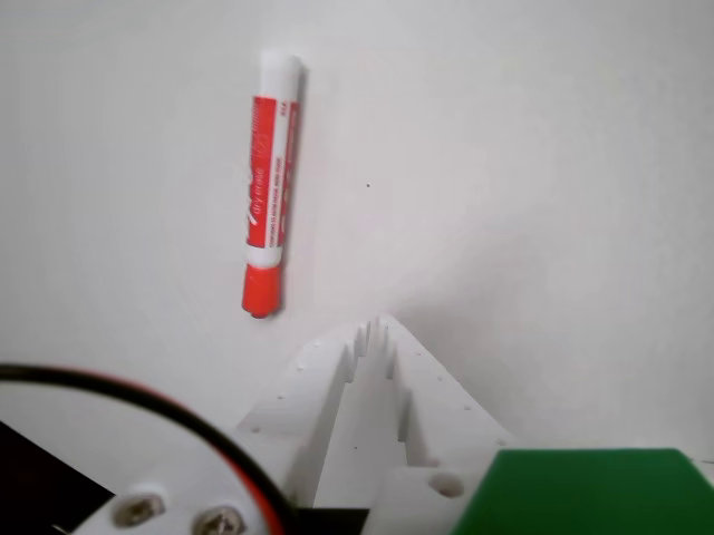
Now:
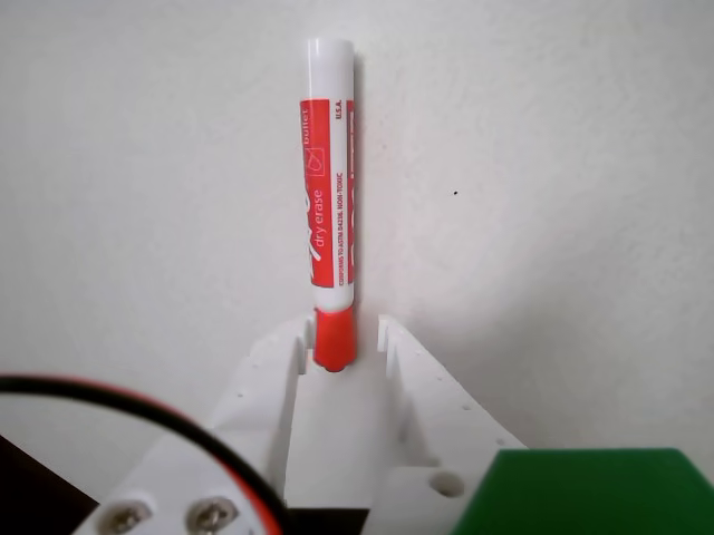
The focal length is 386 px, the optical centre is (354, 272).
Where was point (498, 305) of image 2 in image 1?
[392, 276]
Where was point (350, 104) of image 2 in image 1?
[294, 105]
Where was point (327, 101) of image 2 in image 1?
[274, 101]
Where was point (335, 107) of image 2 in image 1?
[281, 106]
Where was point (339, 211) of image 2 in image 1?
[275, 187]
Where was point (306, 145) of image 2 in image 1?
[253, 131]
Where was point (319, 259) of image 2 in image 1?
[255, 223]
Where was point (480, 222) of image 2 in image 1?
[385, 210]
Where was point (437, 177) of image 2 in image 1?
[357, 172]
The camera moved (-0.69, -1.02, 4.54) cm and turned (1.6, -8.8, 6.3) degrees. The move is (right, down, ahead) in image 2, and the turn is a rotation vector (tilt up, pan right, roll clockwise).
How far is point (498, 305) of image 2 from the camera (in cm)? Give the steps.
Match in image 1: (392, 276)
Lens distortion: small
Without the rotation = (392, 276) rotated by (-1.6, 8.8, -6.3) degrees = (454, 279)
Shift in x = 454 - 498 = -44 px
Pixels from centre = 454 - 354 = 100 px
Depth = (focal length * move right - pixels from centre * move ahead) / shift = (386 * (-0.69) - 100 * 4.54) / (-44) = (-266.34 - 454) / (-44) = -720.34 / (-44) = 16.4 cm
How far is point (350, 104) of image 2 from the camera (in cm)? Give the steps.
Match in image 1: (294, 105)
Lens distortion: small
Without the rotation = (294, 105) rotated by (-1.6, 8.8, -6.3) degrees = (337, 124)
Shift in y = 124 - 104 = 20 px
Pixels from centre = 124 - 272 = -148 px
Depth = (focal length * move down - pixels from centre * move ahead) / shift = (386 * (-1.02) - (-148) * 4.54) / 20 = (-393.72 - (-671.92)) / 20 = 278.2 / 20 = 13.9 cm
